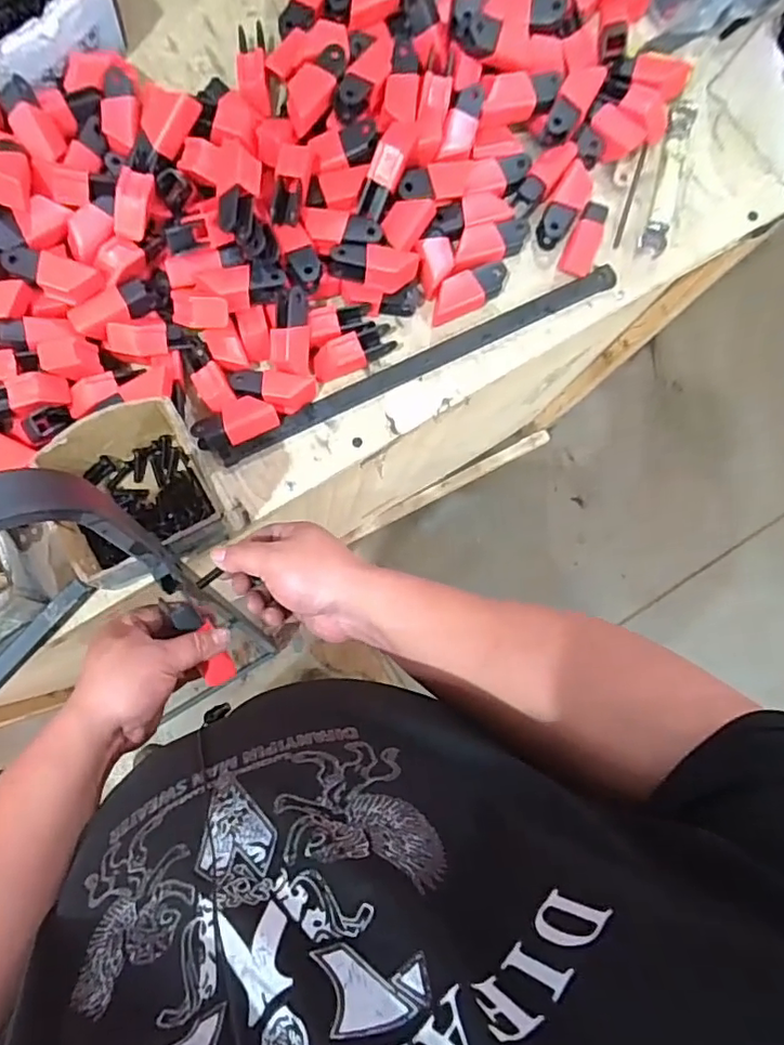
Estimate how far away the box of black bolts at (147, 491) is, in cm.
59.2
